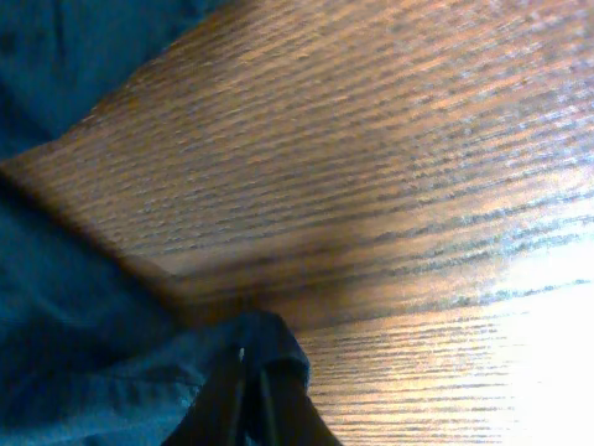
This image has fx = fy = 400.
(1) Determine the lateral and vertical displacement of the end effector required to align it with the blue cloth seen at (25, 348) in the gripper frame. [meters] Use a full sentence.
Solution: Aligning the claw with the blue cloth seen at (25, 348) in the gripper frame takes 0.082 meters to the left and 0.031 meters down.
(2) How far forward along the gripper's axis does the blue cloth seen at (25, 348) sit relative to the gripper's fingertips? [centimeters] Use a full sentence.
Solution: Only counting the approach direction, the blue cloth seen at (25, 348) is forward of the fingertip plane by 4.0 centimeters.
